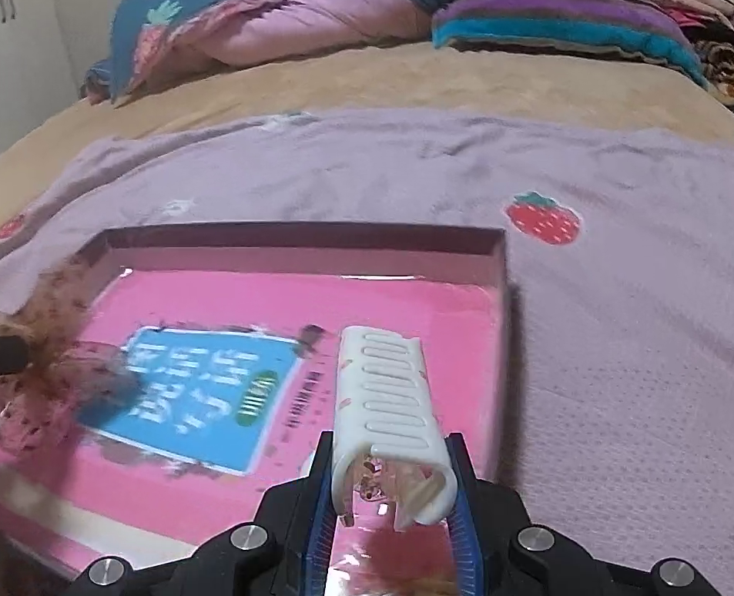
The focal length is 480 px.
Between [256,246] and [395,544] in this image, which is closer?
[395,544]

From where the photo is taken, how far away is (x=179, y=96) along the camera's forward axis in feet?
3.168

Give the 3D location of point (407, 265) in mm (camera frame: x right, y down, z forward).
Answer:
(24, -19, 280)

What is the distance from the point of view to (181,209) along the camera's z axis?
397mm

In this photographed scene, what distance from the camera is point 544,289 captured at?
0.254 m

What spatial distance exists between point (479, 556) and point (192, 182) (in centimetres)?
44.8

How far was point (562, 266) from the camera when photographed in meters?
0.270

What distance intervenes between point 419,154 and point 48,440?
0.378 m

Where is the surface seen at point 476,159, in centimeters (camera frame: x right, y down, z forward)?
(9.7, -12.6, 40.7)

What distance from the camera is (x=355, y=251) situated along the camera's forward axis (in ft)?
0.938

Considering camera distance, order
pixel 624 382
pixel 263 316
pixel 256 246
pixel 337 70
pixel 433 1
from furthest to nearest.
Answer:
pixel 433 1
pixel 337 70
pixel 256 246
pixel 263 316
pixel 624 382

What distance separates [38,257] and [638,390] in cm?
47.3

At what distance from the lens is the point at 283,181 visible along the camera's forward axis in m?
0.410

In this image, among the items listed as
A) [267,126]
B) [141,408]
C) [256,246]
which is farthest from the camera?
[267,126]

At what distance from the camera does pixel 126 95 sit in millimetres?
1123

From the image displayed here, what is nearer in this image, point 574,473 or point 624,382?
point 574,473

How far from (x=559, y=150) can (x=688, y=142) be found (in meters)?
0.187

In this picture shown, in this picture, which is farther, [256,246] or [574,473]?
[256,246]

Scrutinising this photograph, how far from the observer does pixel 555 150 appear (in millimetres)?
413

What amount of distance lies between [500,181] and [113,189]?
41.1 centimetres

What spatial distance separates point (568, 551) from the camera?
6.6 cm

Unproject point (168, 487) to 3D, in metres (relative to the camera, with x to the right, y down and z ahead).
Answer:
(-0.091, 0.083, 0.188)

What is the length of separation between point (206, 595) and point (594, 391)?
18.7 cm
